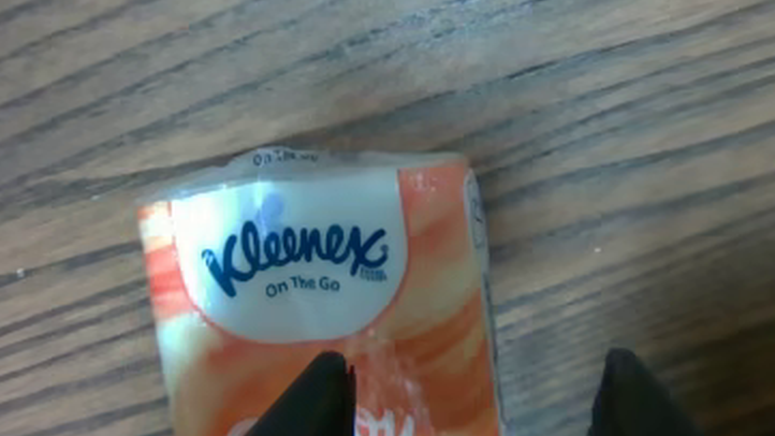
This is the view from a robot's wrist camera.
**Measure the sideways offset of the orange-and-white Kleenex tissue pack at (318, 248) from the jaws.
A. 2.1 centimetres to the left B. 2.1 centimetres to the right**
A

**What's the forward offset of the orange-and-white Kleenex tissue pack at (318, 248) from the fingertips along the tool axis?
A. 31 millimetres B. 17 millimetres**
B

